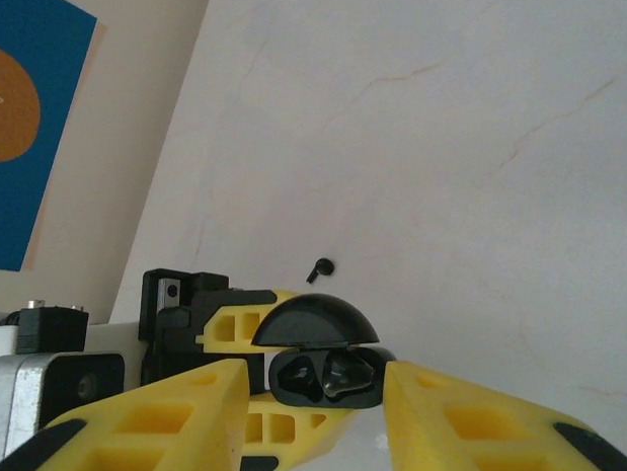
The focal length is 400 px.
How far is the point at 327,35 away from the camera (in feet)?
1.413

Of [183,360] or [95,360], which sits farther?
[183,360]

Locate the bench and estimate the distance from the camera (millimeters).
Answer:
(475, 145), 292 millimeters

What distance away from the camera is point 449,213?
29.5 cm

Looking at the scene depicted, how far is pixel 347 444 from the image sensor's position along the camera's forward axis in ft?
1.017

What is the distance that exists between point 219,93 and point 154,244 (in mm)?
243

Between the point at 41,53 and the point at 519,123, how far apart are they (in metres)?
0.645

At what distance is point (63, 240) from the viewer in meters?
0.640

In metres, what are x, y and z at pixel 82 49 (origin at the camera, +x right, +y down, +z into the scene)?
(-0.358, -0.289, 0.608)

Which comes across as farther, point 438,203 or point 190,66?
point 190,66

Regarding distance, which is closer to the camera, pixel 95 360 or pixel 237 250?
pixel 95 360

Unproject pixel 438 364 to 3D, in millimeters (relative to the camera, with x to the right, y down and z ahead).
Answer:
(87, 90, 276)

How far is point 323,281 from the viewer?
1.186 feet

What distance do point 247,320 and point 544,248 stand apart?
0.191m

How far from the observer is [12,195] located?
1.908 feet

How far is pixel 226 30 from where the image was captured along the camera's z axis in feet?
1.936

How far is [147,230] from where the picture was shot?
625 millimetres

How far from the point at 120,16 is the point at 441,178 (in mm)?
611
